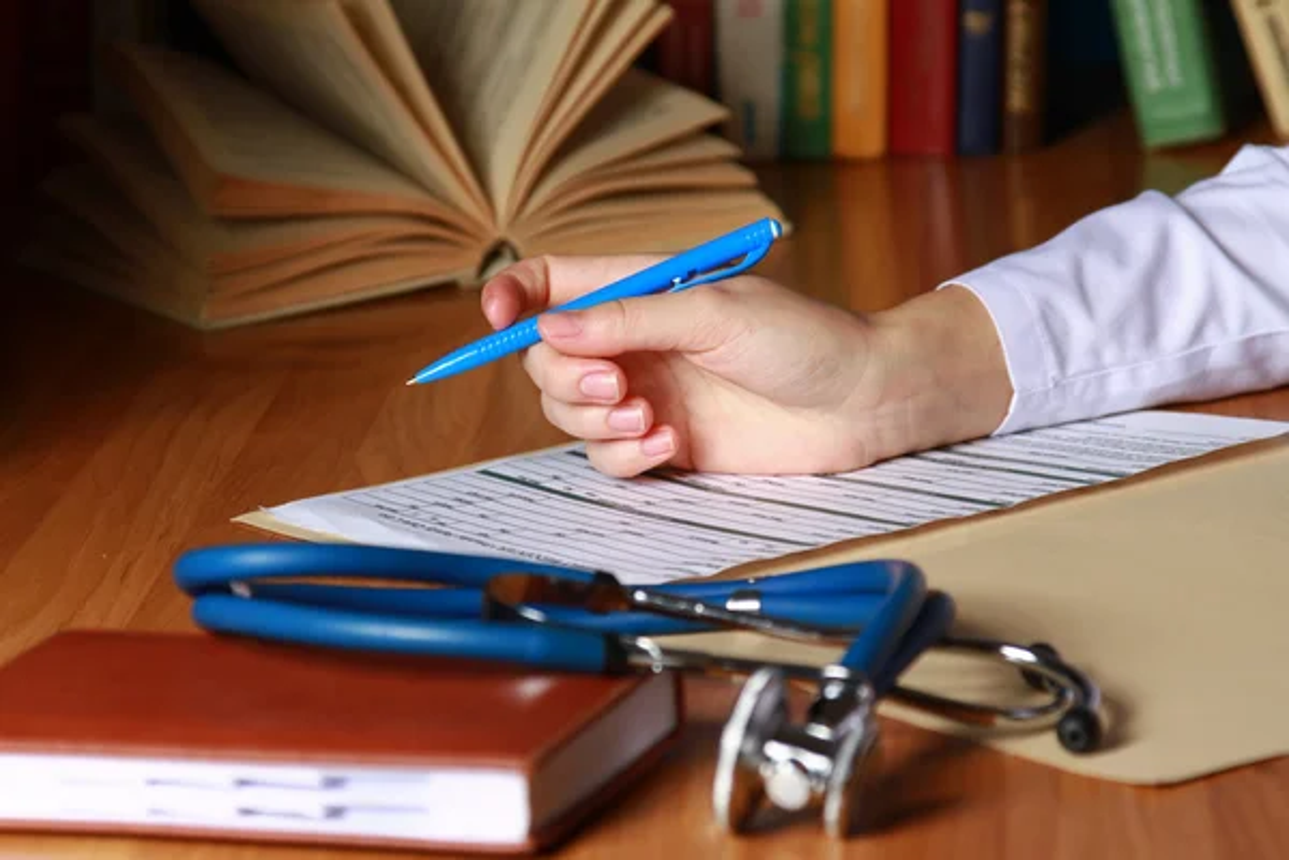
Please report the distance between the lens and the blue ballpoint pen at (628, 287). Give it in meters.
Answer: 1.081 m
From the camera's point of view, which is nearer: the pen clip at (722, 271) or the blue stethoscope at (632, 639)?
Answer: the blue stethoscope
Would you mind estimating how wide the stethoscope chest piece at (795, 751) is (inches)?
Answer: 1.9 in
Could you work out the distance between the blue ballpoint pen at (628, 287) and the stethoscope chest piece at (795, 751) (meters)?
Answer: 0.361 m
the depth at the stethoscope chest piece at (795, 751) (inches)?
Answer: 29.5 in
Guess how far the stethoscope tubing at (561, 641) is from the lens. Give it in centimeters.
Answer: 78.3 cm
